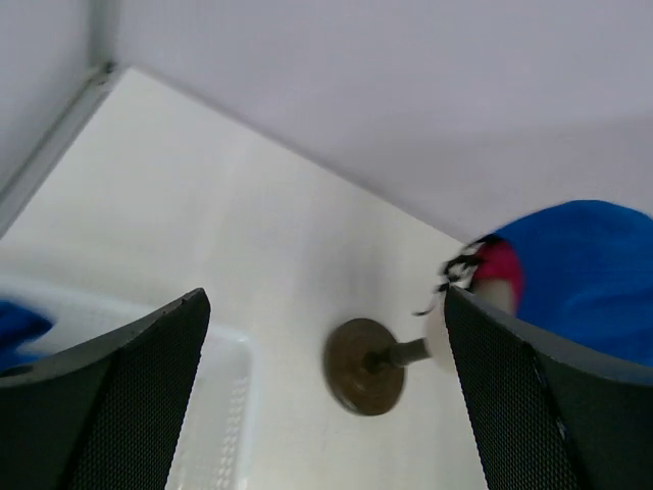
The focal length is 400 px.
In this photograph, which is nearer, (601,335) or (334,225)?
(601,335)

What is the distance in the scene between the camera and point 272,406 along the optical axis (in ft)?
1.831

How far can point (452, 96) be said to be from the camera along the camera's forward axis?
0.624m

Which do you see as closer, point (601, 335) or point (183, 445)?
point (601, 335)

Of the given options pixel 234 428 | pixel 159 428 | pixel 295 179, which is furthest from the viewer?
pixel 295 179

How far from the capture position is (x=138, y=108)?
63.0 centimetres

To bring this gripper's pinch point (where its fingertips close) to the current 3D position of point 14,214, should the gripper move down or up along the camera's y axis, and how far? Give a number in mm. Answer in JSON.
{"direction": "up", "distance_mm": 59}

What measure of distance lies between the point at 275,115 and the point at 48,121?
0.342 m

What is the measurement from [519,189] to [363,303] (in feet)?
1.272

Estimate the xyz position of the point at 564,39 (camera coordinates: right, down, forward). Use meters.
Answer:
(0.314, -0.280, 0.529)

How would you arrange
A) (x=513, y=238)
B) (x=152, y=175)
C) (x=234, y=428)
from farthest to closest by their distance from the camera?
(x=152, y=175)
(x=234, y=428)
(x=513, y=238)

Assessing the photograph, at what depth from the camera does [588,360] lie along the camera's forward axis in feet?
0.264

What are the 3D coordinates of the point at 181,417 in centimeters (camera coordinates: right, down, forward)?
(-4.6, 5.2, 12.1)

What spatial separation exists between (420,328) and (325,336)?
0.212 metres

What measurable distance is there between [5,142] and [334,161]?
1.666 ft

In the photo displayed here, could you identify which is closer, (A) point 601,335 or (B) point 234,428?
(A) point 601,335

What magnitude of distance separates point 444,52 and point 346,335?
448 mm

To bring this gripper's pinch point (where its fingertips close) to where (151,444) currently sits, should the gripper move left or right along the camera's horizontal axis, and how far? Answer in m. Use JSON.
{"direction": "left", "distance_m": 0.044}

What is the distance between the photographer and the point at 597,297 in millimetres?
283

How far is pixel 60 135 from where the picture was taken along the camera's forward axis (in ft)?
1.837

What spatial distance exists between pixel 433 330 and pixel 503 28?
1.345 feet

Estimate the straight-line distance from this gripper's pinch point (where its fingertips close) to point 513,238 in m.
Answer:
0.247

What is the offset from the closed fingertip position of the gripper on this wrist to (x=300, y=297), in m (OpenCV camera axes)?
(-0.046, 0.062, 0.499)

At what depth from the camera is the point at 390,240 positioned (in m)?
0.805

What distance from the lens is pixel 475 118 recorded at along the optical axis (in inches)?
25.76

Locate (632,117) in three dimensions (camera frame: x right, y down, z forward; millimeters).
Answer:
(471, -203, 615)

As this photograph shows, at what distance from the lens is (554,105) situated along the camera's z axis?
61.3 cm
